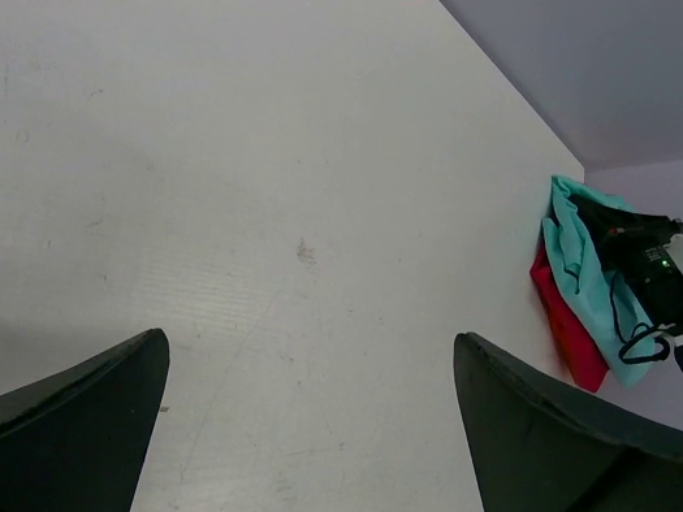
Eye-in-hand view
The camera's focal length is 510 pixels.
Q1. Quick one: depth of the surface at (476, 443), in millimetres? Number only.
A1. 126

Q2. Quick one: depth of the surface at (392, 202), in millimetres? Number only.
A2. 400

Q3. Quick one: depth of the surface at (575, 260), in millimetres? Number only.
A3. 616

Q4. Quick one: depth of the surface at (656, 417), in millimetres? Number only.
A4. 745

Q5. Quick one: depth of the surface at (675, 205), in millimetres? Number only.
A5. 780

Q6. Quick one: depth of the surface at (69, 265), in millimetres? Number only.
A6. 211

